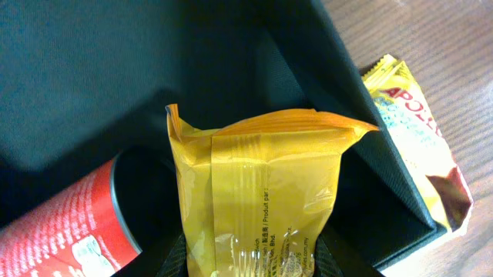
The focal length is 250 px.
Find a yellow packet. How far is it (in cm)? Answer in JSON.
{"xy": [390, 84], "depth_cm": 13.6}
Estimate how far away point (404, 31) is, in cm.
14.3
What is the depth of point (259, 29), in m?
0.14
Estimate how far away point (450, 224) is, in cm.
12.5
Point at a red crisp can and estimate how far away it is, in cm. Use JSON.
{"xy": [88, 231], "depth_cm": 9.4}
